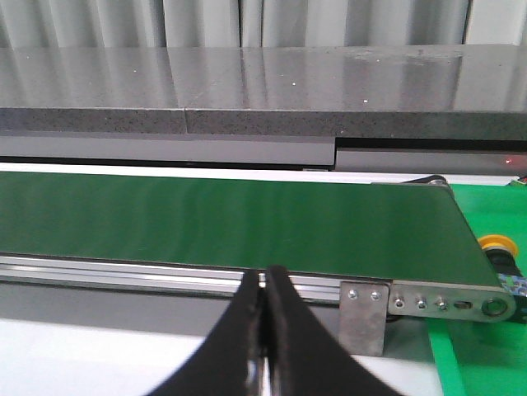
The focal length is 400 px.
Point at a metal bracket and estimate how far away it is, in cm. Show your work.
Location: (363, 318)
Edges: (339, 317), (386, 321)
Size in pixels = sqrt((386 - 339)**2 + (321 - 317)**2) = 47 px
Actual size ~ 3.3 cm
Distance = focal length * actual size / size in pixels = 400 * 3.3 / 47 = 28.1 cm
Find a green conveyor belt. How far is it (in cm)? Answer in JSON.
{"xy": [230, 219], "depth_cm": 36.7}
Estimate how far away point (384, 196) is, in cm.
39.5
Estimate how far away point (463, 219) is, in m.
0.355
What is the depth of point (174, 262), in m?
0.312
